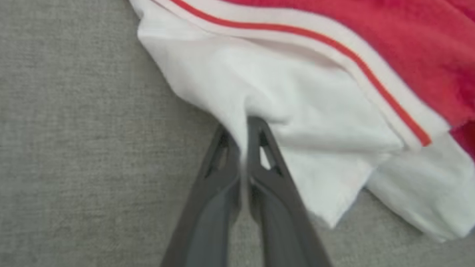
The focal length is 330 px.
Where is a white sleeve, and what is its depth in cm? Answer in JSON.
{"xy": [251, 81], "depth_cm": 11.2}
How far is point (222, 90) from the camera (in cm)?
10.8
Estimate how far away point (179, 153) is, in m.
0.13
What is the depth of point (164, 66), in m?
0.13
